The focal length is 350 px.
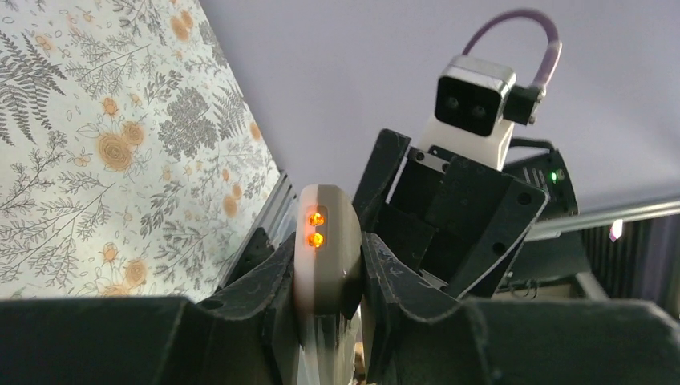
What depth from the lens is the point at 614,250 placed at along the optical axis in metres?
3.812

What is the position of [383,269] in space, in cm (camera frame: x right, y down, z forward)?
(1.2, 2.1, 10.0)

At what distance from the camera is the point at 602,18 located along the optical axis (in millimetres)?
592

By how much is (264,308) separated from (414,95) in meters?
0.701

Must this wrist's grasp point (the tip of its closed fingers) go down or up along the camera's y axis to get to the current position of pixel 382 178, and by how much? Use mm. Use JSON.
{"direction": "up", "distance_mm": 30}

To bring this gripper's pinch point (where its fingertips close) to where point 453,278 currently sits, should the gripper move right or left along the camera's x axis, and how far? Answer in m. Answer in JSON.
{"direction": "right", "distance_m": 0.064}

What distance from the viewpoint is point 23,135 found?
1.017 feet

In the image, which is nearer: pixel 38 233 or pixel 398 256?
pixel 398 256

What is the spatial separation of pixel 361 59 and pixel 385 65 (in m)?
0.049

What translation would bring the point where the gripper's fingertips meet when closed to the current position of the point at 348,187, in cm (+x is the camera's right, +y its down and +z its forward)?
(1.9, -4.0, 70.0)

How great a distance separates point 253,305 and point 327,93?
0.702 meters

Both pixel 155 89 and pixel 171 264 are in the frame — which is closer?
pixel 171 264

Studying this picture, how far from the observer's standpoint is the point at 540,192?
19.7cm

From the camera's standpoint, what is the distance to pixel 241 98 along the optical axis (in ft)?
2.354

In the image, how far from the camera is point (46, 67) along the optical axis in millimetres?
342

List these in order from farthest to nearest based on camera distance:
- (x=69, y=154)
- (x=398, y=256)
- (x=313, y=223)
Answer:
(x=69, y=154)
(x=398, y=256)
(x=313, y=223)

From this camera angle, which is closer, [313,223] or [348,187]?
[313,223]

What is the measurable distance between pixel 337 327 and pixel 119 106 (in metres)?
0.440

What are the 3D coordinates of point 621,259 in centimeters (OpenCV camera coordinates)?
(299.2, 67.6, 363.9)

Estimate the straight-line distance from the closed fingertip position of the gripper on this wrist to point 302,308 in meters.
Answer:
0.053

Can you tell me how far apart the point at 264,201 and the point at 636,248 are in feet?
13.118

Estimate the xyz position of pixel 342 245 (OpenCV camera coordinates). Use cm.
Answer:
(0.0, 1.5, 10.6)

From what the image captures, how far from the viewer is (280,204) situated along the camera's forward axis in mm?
781

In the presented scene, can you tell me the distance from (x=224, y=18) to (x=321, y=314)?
0.730 meters

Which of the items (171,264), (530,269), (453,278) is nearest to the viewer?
(453,278)

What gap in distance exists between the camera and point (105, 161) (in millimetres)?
382

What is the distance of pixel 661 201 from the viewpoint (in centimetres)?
76.0
